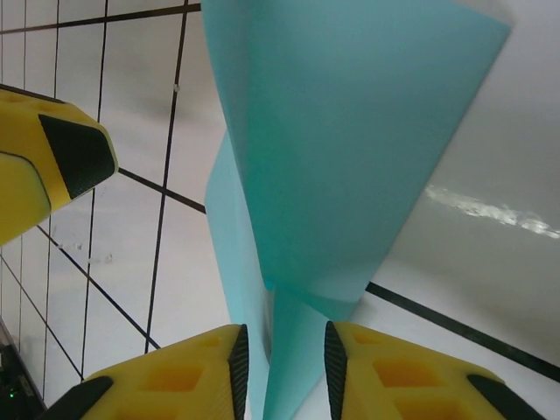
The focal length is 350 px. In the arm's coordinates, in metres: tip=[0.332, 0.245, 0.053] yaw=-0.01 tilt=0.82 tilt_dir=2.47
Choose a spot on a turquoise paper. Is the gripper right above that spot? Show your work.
Turquoise paper: pixel (346, 96)
Where the gripper would land: (358, 309)
Error right in the picture ≈ 0.000 m
Error up in the picture ≈ 0.074 m
Picture right, in the arm's axes = (cos(yaw), sin(yaw)) = (cos(-0.01), sin(-0.01)) = (1.000, -0.010)
Picture up, in the arm's axes = (-sin(yaw), cos(yaw)) = (0.010, 1.000)
Move = error right × picture right + error up × picture up = 0.000 × (1.000, -0.010) + 0.074 × (0.010, 1.000) = (0.001, 0.074) m
Target = tip + move = (0.332, 0.245) + (0.001, 0.074) = (0.333, 0.319) m
Distance to move = √(0.001² + 0.074²) = 0.074 m
Lined up (within 0.02 m)? 0.074 ≥ 0.02, so no
